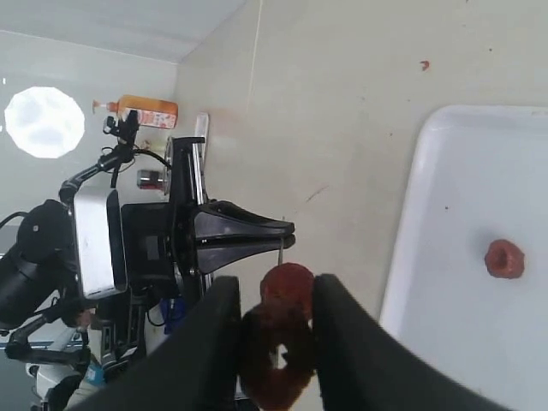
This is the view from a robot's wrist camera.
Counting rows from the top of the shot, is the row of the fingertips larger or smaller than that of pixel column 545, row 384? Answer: smaller
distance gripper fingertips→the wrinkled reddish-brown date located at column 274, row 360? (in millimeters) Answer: 16 mm
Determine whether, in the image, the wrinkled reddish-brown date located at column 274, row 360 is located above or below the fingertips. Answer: below
